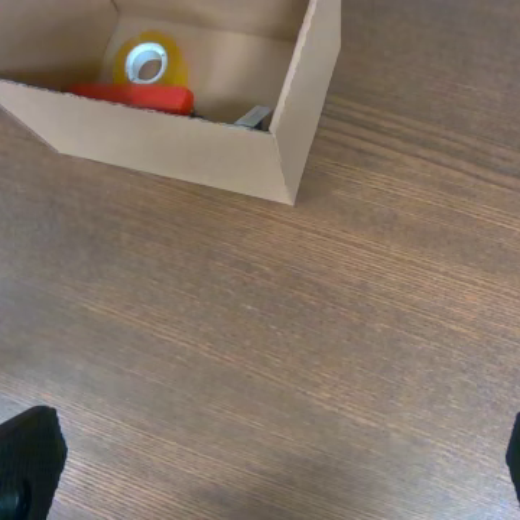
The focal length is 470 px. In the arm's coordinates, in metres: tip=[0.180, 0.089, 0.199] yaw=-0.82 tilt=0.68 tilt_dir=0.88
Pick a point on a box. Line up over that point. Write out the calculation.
Box: pixel (257, 44)
Going straight down, the gripper lands at: (321, 395)
Offset right in the image ≈ -0.049 m
Offset up in the image ≈ 0.263 m
Image right, in the arm's axes = (cos(yaw), sin(yaw)) = (cos(-0.82), sin(-0.82)) = (0.682, -0.731)
Image up, in the arm's axes = (-sin(yaw), cos(yaw)) = (0.731, 0.682)
Move = offset right × image right + offset up × image up = -0.049 × (0.682, -0.731) + 0.263 × (0.731, 0.682) = (0.159, 0.215) m
New position = tip + move = (0.180, 0.089) + (0.159, 0.215) = (0.339, 0.304) m
Length of the move = √(0.159² + 0.215²) = 0.267 m
Already lined up (within 0.02 m)? 0.267 ≥ 0.02, so no
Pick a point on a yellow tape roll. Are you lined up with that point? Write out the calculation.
Yellow tape roll: pixel (181, 72)
Going straight down, the gripper lands at: (321, 395)
Offset right in the image ≈ -0.107 m
Offset up in the image ≈ 0.238 m
Image right, in the arm's axes = (cos(yaw), sin(yaw)) = (cos(-0.82), sin(-0.82)) = (0.682, -0.731)
Image up, in the arm's axes = (-sin(yaw), cos(yaw)) = (0.731, 0.682)
Move = offset right × image right + offset up × image up = -0.107 × (0.682, -0.731) + 0.238 × (0.731, 0.682) = (0.101, 0.241) m
New position = tip + move = (0.180, 0.089) + (0.101, 0.241) = (0.281, 0.330) m
Length of the move = √(0.101² + 0.241²) = 0.261 m
Lined up (within 0.02 m)? 0.261 ≥ 0.02, so no
